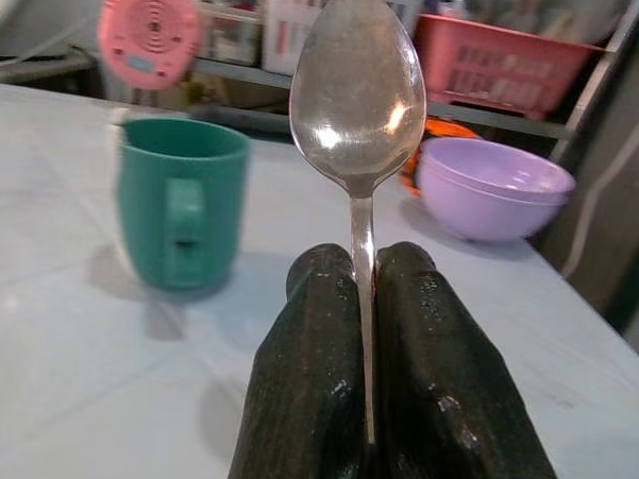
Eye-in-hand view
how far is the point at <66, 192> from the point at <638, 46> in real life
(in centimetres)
approx 77.2 centimetres

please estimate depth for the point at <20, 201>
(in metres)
Estimated at 0.337 metres.

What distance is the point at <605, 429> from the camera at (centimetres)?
23.4 centimetres, roughly.

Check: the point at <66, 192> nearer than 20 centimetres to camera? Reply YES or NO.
NO.

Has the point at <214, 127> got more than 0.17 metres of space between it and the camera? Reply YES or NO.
YES.

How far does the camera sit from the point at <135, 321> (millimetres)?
Somewhere near 240 millimetres.

